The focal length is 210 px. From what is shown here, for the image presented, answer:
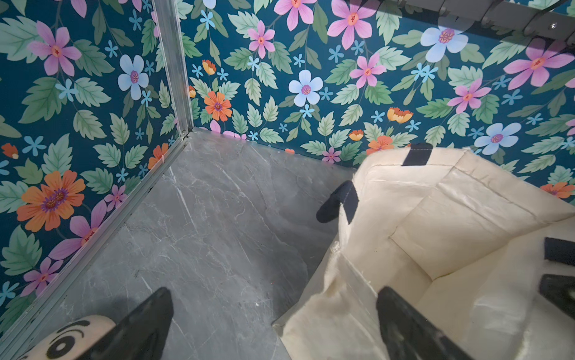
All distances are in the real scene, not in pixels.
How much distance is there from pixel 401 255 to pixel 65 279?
0.648m

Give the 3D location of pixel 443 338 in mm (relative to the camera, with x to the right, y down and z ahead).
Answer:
(47, 44, 65)

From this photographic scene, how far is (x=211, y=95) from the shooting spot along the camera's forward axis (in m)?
0.591

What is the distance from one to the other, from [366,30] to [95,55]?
517 millimetres

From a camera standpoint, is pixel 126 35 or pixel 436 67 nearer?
pixel 126 35

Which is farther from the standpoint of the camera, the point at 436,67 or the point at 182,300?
the point at 436,67

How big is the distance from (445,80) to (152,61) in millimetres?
672

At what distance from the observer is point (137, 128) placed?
48.5 centimetres

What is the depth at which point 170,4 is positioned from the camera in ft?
1.474

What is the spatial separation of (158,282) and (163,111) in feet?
1.383

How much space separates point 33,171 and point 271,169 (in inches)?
17.48

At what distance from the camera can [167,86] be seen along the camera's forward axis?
0.553 metres

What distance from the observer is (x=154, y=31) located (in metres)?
0.463

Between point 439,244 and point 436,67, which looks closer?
point 439,244

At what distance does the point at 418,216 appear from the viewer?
39.5 centimetres

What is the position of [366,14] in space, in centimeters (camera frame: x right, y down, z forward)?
(15.7, -31.2, 42.6)

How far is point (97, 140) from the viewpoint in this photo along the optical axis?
0.391m

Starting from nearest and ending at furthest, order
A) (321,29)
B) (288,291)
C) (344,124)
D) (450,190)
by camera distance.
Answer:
1. (450,190)
2. (288,291)
3. (321,29)
4. (344,124)

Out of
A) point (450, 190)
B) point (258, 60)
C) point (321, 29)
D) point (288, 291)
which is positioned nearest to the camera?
point (450, 190)

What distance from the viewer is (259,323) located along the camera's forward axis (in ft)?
1.126

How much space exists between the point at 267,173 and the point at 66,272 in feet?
1.448

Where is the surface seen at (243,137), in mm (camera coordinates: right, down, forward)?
(-144, -126, 662)

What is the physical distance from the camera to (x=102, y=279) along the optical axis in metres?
0.340
